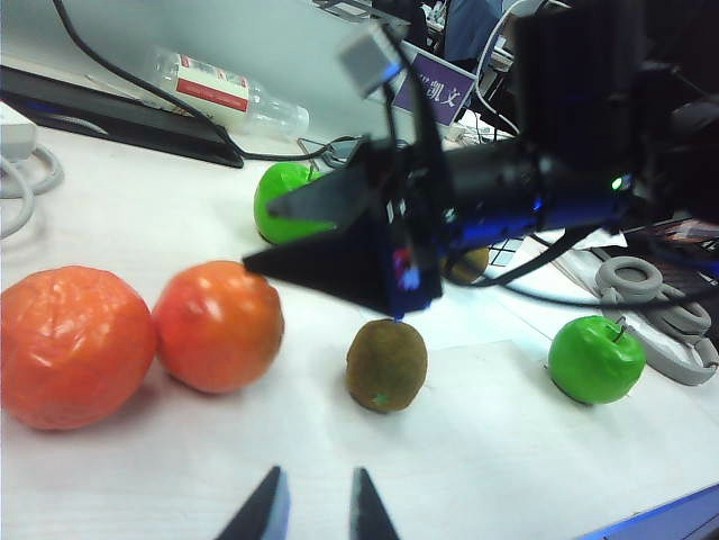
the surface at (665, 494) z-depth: 0.439 m
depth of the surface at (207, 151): 0.559 m
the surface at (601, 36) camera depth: 0.234 m
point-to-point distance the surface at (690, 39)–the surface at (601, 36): 1.112 m
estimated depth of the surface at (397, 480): 0.323 m
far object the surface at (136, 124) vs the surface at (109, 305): The surface at (136, 124)
